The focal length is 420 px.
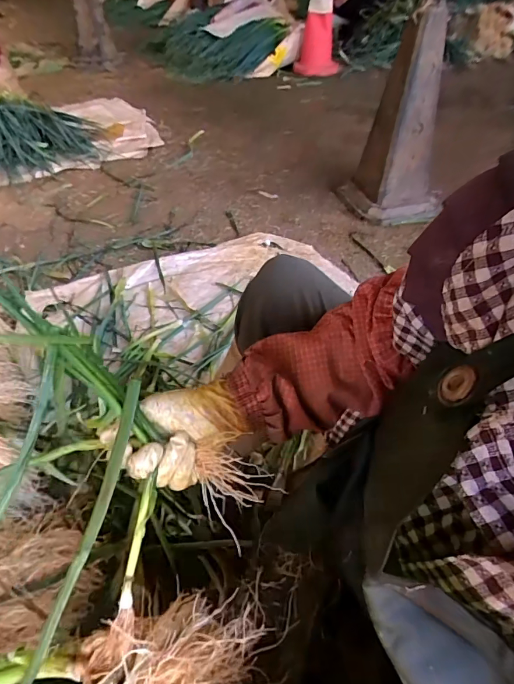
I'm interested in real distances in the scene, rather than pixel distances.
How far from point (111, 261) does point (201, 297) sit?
34.7 centimetres

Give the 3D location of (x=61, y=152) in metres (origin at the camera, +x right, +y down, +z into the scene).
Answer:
(-0.828, -0.803, 1.771)

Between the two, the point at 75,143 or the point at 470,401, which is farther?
the point at 75,143

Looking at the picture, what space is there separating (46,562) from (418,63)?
1.517m

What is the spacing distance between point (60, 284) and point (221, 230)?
0.555 metres

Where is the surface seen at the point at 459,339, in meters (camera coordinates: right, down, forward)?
(0.114, -0.001, 0.234)

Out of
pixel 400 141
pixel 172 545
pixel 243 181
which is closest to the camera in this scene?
pixel 172 545

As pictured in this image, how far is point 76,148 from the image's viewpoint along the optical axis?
5.908 feet

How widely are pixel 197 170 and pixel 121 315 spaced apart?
3.307 feet

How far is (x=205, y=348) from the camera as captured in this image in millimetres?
1030

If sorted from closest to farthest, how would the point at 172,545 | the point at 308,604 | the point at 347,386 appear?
the point at 347,386
the point at 308,604
the point at 172,545

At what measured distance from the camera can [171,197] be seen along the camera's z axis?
63.87 inches

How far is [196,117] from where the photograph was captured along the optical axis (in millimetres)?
2350

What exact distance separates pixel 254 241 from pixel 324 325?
986 mm

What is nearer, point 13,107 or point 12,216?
point 12,216

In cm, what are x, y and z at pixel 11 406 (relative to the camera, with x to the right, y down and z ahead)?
(-41.3, 10.8, 70.9)

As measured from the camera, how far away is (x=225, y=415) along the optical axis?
1.313ft

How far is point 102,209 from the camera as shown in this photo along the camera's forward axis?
1.555 metres

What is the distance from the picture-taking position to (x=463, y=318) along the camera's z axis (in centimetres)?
22.1

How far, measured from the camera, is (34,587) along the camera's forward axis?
19.57 inches

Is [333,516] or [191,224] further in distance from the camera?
[191,224]

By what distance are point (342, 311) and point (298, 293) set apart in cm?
14.1

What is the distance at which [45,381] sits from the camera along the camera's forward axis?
39.4 centimetres
